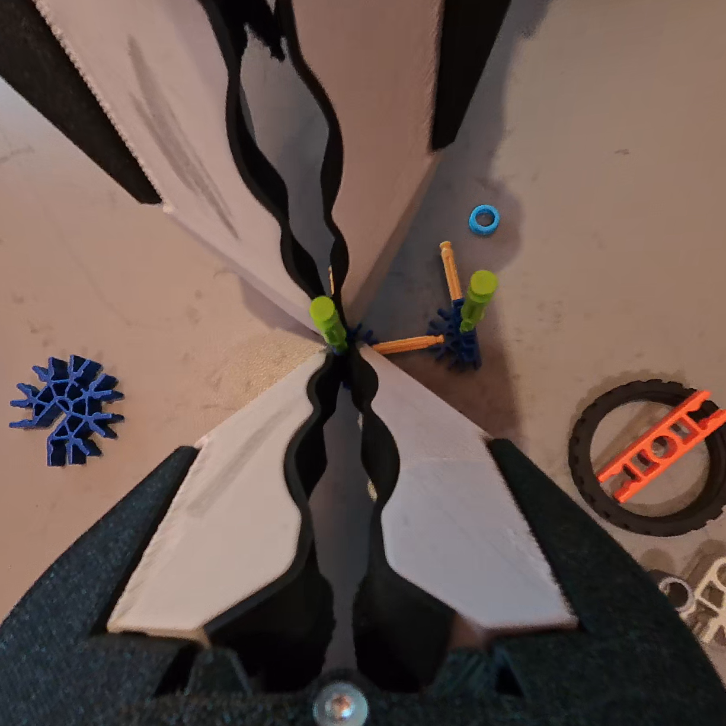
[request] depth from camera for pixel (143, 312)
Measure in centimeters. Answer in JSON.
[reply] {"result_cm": 16.9}
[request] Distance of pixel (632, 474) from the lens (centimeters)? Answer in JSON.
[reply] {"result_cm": 14.0}
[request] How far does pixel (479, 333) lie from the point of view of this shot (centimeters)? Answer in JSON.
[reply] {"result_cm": 15.7}
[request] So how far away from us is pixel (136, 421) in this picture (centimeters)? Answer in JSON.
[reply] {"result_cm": 16.0}
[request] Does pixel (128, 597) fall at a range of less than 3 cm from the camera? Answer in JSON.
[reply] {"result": false}
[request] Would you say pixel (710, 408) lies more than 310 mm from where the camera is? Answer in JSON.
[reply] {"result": false}
